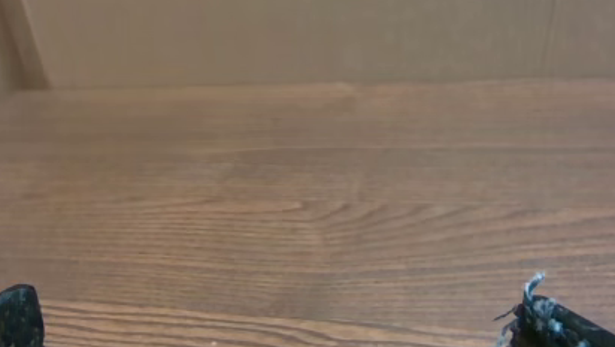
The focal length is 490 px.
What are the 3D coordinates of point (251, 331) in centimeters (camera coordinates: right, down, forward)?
(-3.5, 9.8, 30.8)

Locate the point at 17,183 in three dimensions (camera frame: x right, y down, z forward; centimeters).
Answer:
(-29.6, 1.0, 47.9)

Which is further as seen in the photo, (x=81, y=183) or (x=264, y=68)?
(x=264, y=68)

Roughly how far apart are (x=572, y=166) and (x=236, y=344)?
1.043ft

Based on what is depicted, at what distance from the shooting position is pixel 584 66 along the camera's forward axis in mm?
571

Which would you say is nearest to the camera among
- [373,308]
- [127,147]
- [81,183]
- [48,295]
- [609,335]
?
[609,335]

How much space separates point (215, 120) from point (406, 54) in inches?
9.65

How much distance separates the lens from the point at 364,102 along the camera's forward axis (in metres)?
0.568

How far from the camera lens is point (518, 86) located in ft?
1.855

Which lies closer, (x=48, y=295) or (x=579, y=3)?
(x=48, y=295)

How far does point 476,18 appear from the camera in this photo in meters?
0.558

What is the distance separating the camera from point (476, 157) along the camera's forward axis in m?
0.450

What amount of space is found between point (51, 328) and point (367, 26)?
0.452 metres

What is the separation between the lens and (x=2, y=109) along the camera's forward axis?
0.651 m

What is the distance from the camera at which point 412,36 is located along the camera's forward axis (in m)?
0.579

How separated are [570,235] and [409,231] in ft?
0.367

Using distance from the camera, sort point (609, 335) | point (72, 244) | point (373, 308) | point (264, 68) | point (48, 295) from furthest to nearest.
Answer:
point (264, 68)
point (72, 244)
point (48, 295)
point (373, 308)
point (609, 335)

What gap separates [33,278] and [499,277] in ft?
1.099

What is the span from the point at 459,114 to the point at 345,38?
169 millimetres

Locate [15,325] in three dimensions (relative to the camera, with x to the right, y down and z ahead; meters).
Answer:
(-0.052, 0.027, 0.085)

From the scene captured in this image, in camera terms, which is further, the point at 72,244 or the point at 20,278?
the point at 72,244

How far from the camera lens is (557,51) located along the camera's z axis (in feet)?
1.856

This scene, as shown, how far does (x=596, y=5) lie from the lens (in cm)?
53.3
